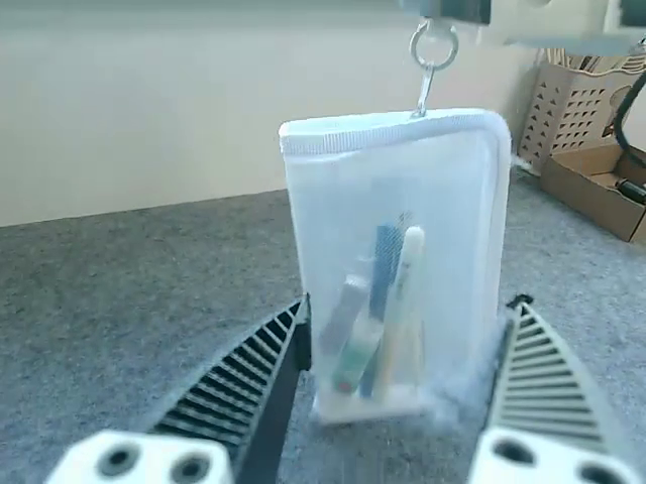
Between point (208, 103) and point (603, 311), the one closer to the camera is point (603, 311).
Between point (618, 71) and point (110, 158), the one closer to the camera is point (110, 158).
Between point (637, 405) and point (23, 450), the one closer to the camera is point (23, 450).
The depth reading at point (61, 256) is 48 centimetres.
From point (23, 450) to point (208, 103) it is 38 centimetres.
